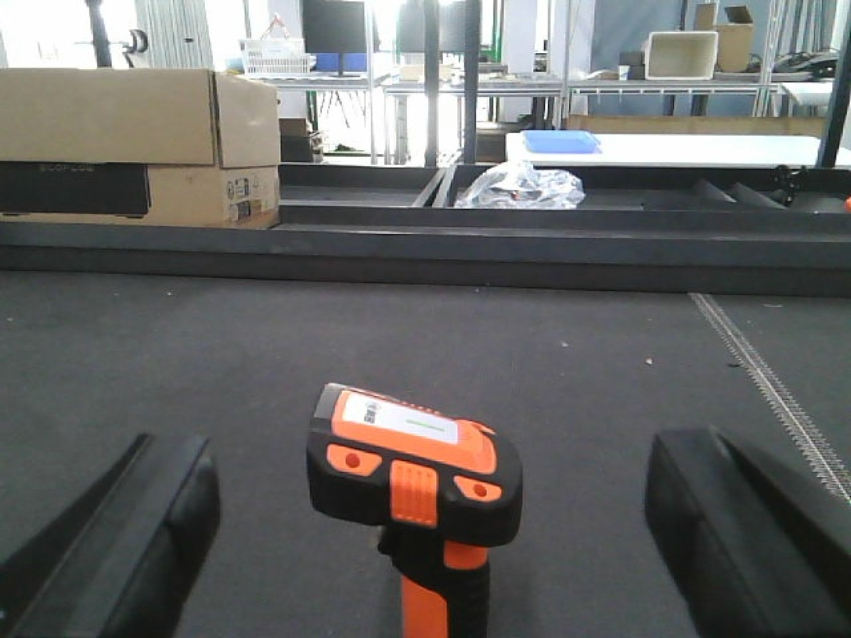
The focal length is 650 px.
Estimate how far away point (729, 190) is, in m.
1.807
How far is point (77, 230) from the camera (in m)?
1.000
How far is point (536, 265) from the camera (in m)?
0.919
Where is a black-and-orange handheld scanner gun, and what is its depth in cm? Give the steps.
Pixel: (427, 475)
Endpoints: (310, 492), (496, 545)
Apparent size = sqrt((496 - 310)**2 + (545 - 492)**2) = 193 px
Physical size ~ 8.6 cm
Distance = focal length * physical size / apparent size = 650 * 8.6 / 193 = 29.0 cm
